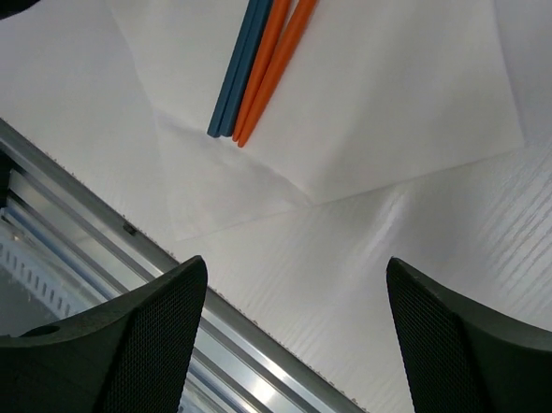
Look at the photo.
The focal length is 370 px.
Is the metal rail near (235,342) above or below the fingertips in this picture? In the picture, the metal rail near (235,342) is below the fingertips.
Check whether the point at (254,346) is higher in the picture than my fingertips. No.
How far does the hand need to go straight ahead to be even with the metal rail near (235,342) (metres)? 0.023 m.
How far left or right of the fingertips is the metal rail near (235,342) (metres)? I'd say 0.045 m left.
